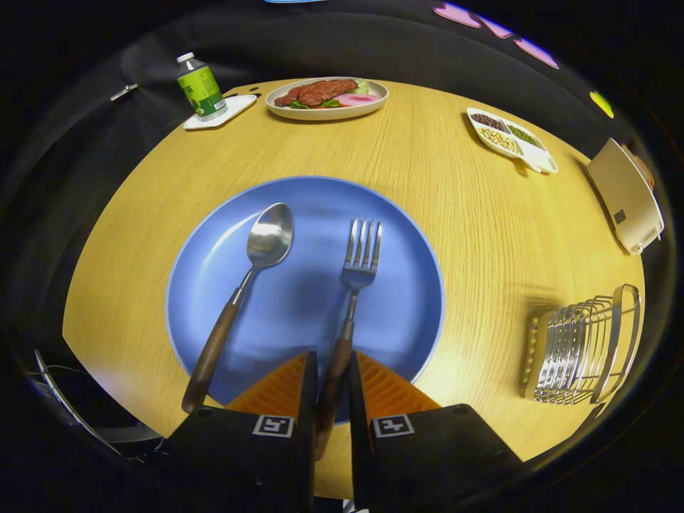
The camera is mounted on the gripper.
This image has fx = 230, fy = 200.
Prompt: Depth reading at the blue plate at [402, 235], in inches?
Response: 6.8

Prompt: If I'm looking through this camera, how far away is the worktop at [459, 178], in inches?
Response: 8.7

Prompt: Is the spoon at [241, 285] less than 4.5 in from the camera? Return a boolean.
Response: False

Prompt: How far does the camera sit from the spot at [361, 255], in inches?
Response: 6.8

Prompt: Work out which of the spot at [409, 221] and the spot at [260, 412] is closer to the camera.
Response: spot at [260, 412]

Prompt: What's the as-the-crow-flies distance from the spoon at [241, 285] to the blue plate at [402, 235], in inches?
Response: 5.0

